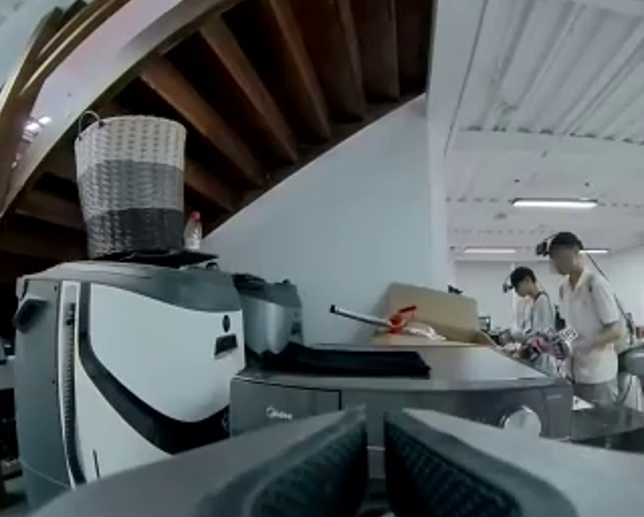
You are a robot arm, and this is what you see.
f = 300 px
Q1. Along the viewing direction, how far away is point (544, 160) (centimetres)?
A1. 273.3

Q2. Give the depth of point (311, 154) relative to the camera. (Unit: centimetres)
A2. 207.1

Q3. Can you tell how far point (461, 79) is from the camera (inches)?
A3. 65.4

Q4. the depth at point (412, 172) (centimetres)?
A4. 202.7

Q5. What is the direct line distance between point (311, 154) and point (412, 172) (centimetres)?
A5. 71.3

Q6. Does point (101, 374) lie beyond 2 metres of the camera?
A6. No

